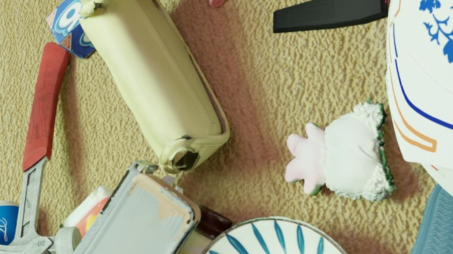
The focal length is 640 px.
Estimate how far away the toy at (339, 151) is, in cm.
61.6
